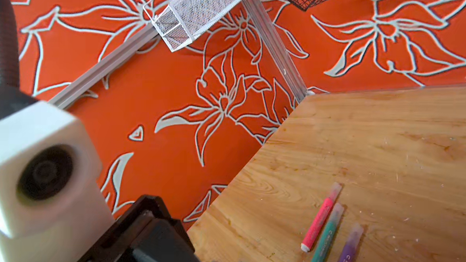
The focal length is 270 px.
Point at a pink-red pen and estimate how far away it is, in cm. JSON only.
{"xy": [310, 237], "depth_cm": 44.2}
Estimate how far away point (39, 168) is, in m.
0.087
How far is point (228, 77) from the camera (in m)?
0.790
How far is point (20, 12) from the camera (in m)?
0.556
